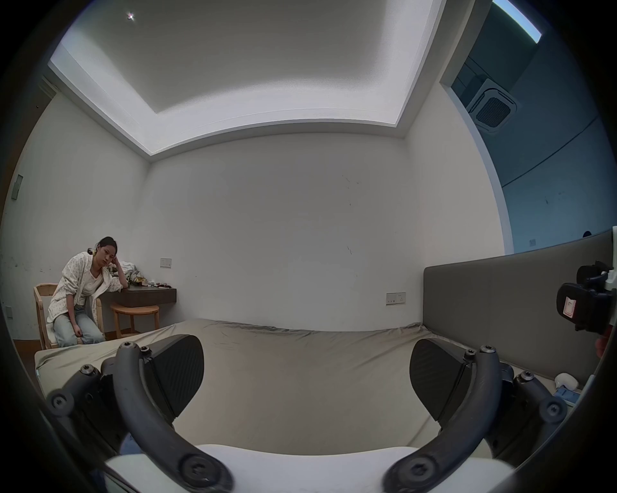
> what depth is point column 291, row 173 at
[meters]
1.590 m
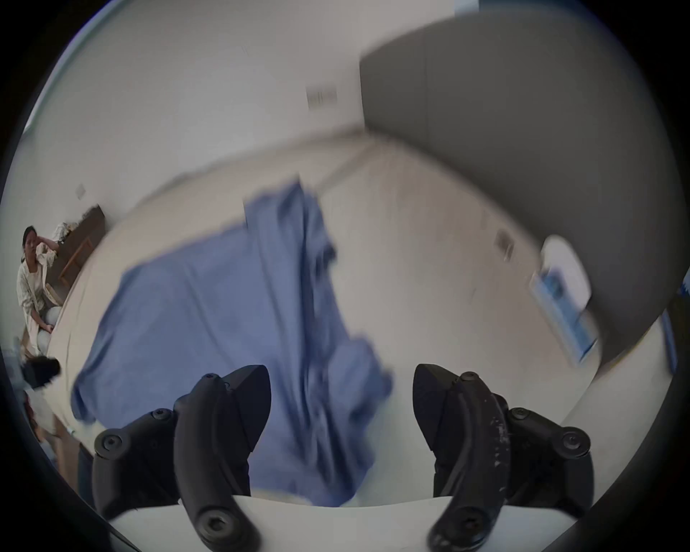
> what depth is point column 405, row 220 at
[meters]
0.383 m
